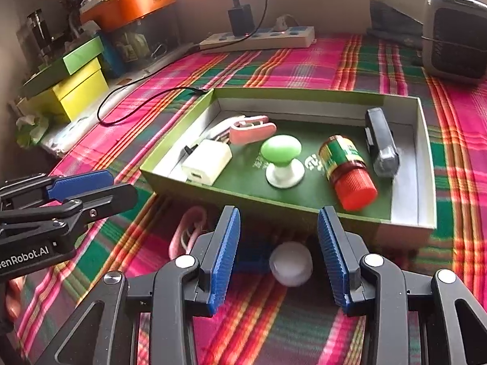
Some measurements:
Which sits closer to the camera, the pink clip @ (252, 129) or the white cap @ (290, 261), in this frame? Use a full sentence.
Of the two, the pink clip @ (252, 129) and the white cap @ (290, 261), the one nearest the camera is the white cap.
The pink clip @ (252, 129) length? Use a full sentence.
The longest side of the pink clip @ (252, 129) is approximately 4.7 centimetres.
